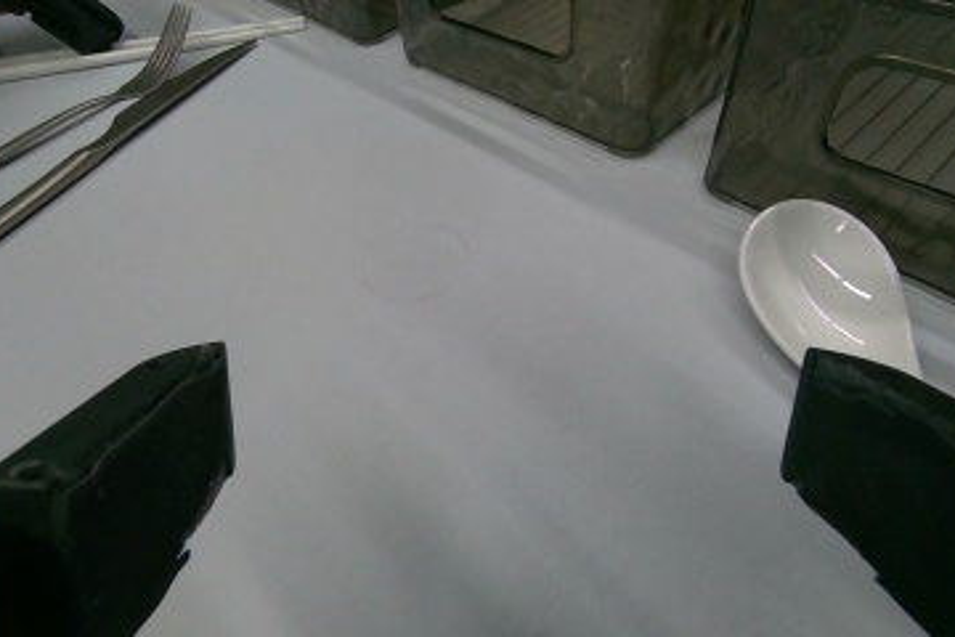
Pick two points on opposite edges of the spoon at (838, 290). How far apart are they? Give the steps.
Real size ≈ 4.2 cm
Edges: (754, 310), (899, 277)
Size in pixels = √((899 - 754)² + (310 - 277)²) = 149 px
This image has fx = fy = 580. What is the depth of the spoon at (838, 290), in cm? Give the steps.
Depth = focal length × real size / size in pixels = 580 × 4.2 / 149 = 16.3 cm
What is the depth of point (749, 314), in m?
0.176
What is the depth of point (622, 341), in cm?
17.6
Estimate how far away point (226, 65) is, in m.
0.332
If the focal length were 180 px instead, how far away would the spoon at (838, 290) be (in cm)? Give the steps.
Depth = focal length × real size / size in pixels = 180 × 4.2 / 149 = 5.1 cm
